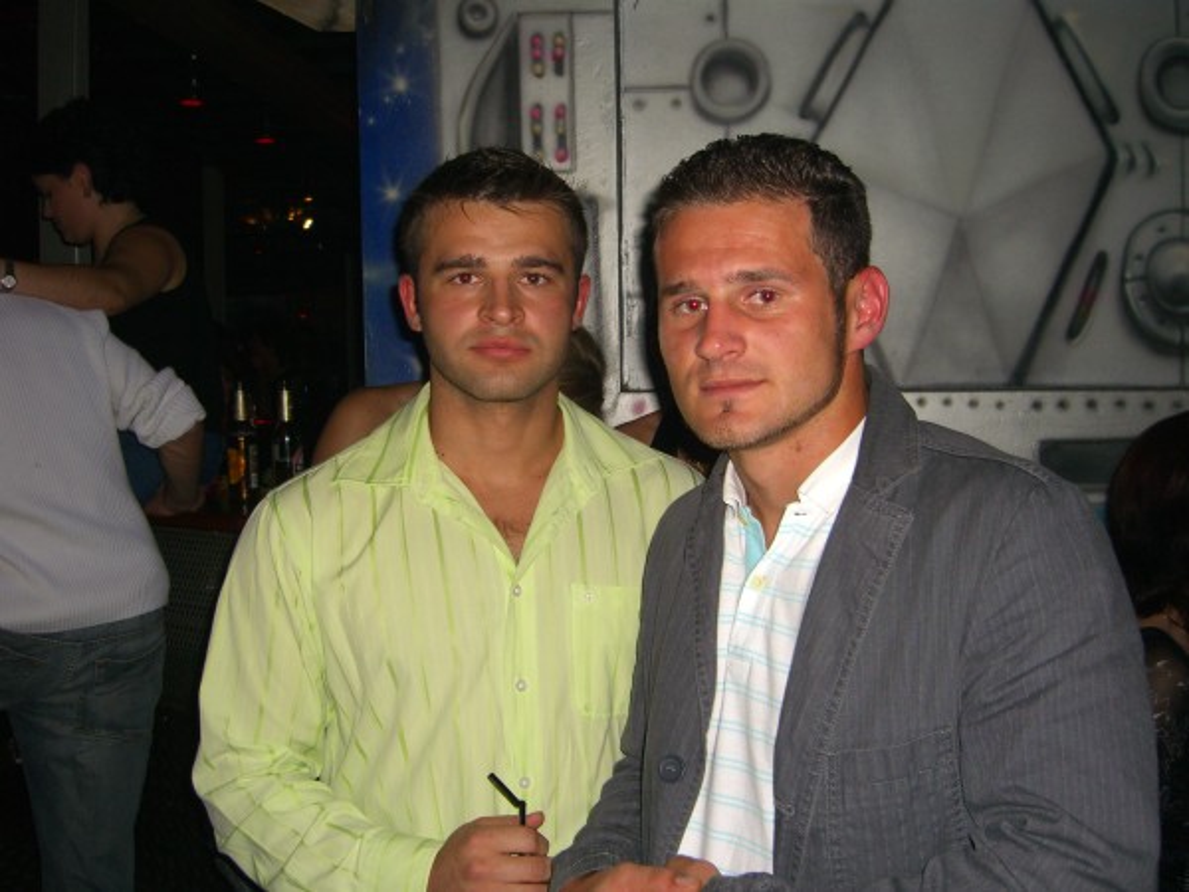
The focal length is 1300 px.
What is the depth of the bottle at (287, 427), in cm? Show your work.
Edges: (284, 382), (287, 480)
Real size ≈ 17.5 cm
Size in pixels = √((287 − 284)² + (480 − 382)²) = 98 px
Distance from the camera = focal length × real size / size in pixels = 1300 × 17.5 / 98 = 232.1 cm
